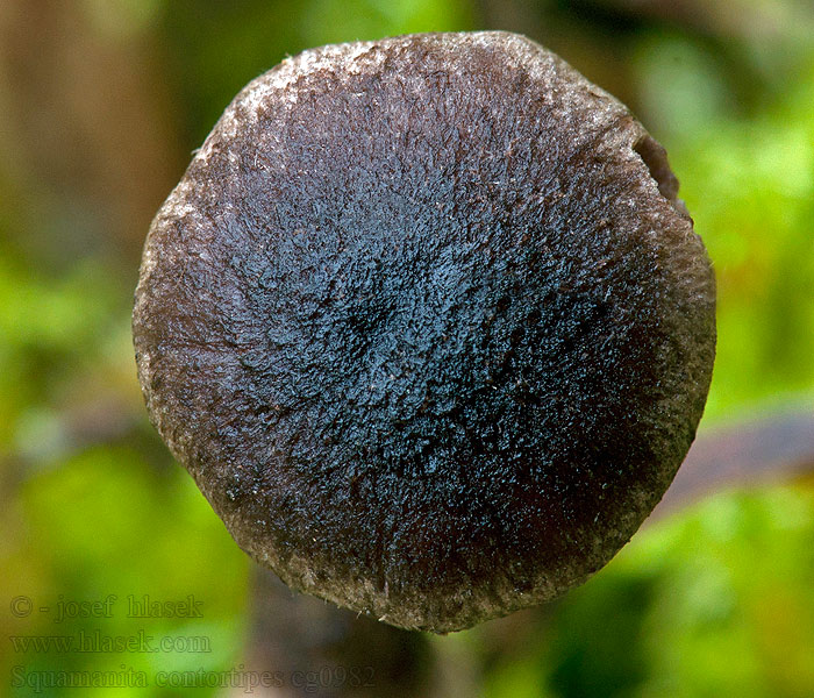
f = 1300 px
[request] I'd like to know the width of the dark brown mushroom cap at (427, 325).
[reply] 1.4 cm
